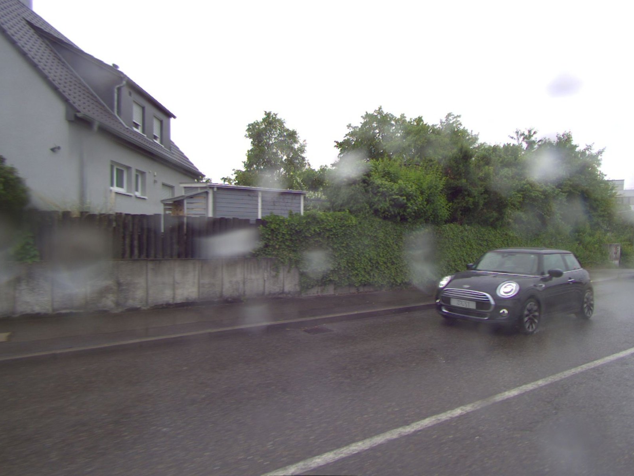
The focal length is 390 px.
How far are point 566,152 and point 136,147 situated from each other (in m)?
28.9

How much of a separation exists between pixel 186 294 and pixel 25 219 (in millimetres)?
2926

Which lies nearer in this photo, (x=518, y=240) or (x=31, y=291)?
(x=31, y=291)

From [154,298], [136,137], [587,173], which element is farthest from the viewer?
[587,173]

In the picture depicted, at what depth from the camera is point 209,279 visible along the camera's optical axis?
8.05 metres

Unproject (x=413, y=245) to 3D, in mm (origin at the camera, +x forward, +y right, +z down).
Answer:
(11263, 2798, 218)

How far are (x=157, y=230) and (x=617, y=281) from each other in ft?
54.1

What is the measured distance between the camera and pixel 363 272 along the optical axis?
10182mm

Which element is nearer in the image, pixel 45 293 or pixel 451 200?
pixel 45 293

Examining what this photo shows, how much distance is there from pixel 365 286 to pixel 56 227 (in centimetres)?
709

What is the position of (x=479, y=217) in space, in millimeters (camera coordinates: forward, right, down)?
(13881, 5768, -694)

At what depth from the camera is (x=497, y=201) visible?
47.1ft

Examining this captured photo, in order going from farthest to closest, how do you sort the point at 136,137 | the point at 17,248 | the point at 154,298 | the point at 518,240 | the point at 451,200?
the point at 518,240, the point at 451,200, the point at 136,137, the point at 154,298, the point at 17,248

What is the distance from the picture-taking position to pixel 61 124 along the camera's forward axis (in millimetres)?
9180

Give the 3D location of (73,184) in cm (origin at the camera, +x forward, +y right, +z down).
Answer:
(955, -596, -125)

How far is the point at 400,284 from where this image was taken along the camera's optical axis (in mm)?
11317

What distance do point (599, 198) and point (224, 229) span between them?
29.7 metres

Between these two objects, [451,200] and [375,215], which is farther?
[451,200]

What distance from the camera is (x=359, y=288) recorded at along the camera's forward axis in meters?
10.2

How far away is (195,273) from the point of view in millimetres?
7925

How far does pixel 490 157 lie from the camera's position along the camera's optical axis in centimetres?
1496

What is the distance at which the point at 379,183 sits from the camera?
1094 cm

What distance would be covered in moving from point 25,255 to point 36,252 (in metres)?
0.16
